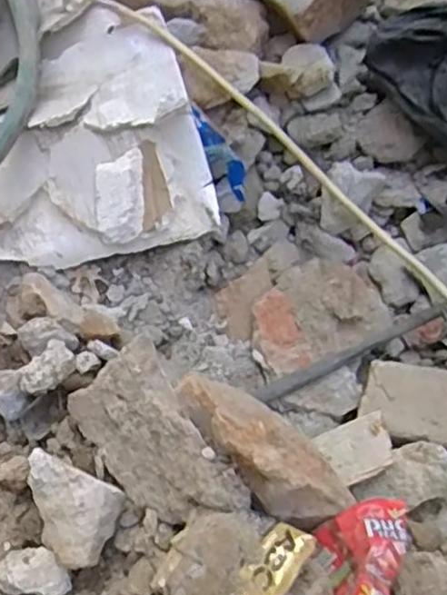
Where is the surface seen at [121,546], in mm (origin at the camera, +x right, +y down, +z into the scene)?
(-78, 192, 504)

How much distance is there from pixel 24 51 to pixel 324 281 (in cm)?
34.7

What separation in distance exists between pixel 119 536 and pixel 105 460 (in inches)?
2.40

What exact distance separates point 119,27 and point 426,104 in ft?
0.95

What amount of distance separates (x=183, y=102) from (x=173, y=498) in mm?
332

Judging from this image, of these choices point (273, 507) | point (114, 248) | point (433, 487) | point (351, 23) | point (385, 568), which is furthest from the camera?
point (351, 23)

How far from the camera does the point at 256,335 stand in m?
0.62

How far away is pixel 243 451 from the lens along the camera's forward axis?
1.466 feet

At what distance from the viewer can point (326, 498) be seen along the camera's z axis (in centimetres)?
44.9

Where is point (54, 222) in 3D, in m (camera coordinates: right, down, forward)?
(-0.155, -0.068, 0.623)

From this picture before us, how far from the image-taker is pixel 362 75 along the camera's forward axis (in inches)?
28.13

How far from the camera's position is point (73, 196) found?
2.017 ft

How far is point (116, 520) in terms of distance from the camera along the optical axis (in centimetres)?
51.3

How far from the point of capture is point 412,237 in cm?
68.3

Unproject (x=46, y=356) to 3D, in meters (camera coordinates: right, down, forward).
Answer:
(-0.145, 0.049, 0.547)

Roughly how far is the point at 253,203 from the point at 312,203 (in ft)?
0.18

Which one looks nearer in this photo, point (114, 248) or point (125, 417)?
point (125, 417)

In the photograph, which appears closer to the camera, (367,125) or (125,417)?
(125,417)

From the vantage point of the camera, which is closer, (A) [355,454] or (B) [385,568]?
(B) [385,568]

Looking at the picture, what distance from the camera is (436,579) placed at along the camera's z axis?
0.45m

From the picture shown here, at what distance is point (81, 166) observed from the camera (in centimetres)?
61.3

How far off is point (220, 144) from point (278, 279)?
131mm

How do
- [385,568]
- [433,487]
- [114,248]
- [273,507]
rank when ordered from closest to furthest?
[385,568], [273,507], [433,487], [114,248]
